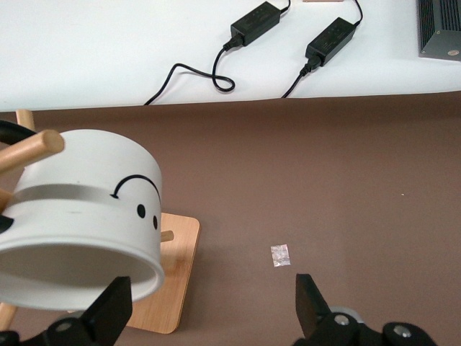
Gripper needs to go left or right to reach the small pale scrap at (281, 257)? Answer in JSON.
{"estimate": "right"}
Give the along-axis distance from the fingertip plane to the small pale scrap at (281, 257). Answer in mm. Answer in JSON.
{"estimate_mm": 237}
